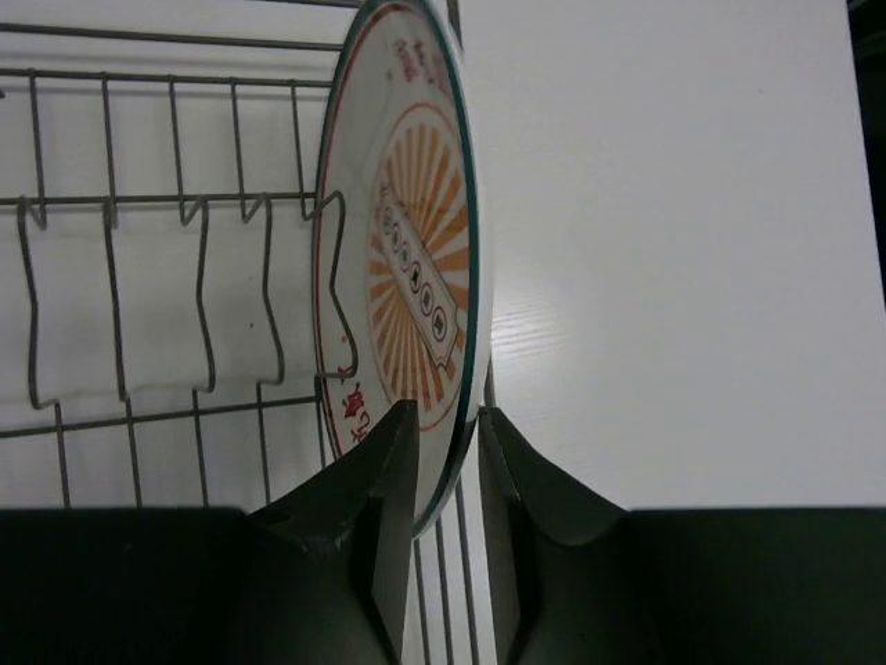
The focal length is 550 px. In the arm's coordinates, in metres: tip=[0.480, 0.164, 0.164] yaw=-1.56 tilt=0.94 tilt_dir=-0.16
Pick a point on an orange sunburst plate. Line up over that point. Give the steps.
Orange sunburst plate: at (416, 265)
Spot straight below the gripper: (442, 418)
Offset right in the image ≈ -0.005 m
Offset up in the image ≈ 0.045 m
Image right, in the arm's axes = (cos(yaw), sin(yaw)) = (cos(-1.56), sin(-1.56)) = (0.011, -1.000)
Image up, in the arm's axes = (-sin(yaw), cos(yaw)) = (1.000, 0.011)
Move = offset right × image right + offset up × image up = -0.005 × (0.011, -1.000) + 0.045 × (1.000, 0.011) = (0.045, 0.005) m
New position = tip + move = (0.480, 0.164) + (0.045, 0.005) = (0.525, 0.169) m
Distance to move = √(0.045² + 0.005²) = 0.045 m
Lined up to begin with (within 0.02 m)? 0.045 ≥ 0.02, so no
